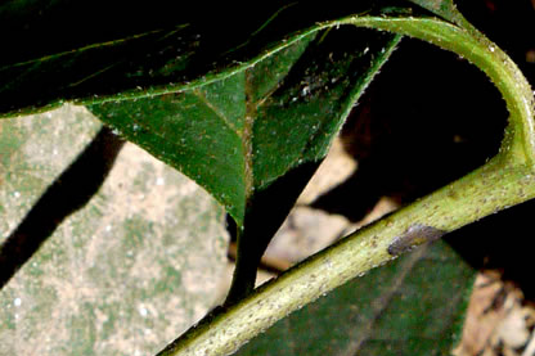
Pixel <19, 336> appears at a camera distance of 18 cm.
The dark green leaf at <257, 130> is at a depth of 15 cm.
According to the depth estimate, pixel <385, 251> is 13 cm from the camera.
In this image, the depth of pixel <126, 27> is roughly 14 cm.
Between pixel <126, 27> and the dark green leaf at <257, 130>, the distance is 2 cm.
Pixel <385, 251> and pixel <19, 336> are 7 cm apart.
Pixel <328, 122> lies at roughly 15 cm from the camera.
